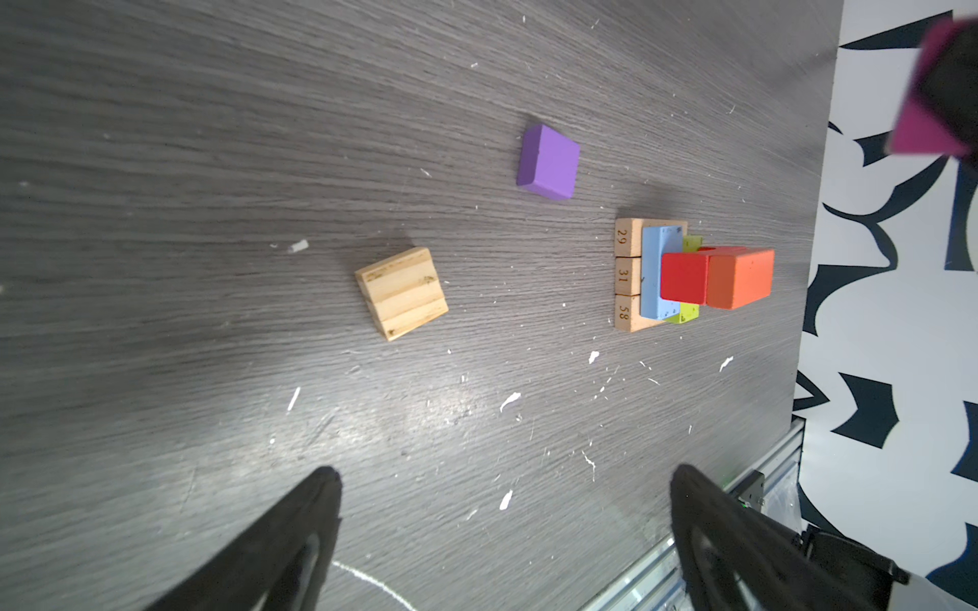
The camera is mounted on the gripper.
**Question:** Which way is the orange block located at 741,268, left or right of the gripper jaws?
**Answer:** Right, no doubt.

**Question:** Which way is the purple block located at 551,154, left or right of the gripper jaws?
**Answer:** Right, no doubt.

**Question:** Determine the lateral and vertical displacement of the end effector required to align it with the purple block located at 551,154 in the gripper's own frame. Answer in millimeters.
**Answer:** The sideways and vertical offset from the gripper's axis to the purple block located at 551,154 is 30 millimeters right and 67 millimeters up.

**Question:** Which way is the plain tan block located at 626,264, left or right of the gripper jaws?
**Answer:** Right, no doubt.

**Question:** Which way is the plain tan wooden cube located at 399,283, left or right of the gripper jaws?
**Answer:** Left, no doubt.

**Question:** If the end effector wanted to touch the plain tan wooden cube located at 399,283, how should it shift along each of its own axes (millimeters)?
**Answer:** You'd move 41 millimeters left, 26 millimeters up and 69 millimeters forward.

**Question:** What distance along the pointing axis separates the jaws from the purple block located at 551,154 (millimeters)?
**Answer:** 132 millimeters.

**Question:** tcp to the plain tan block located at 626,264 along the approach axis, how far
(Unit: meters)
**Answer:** 0.161 meters ahead.

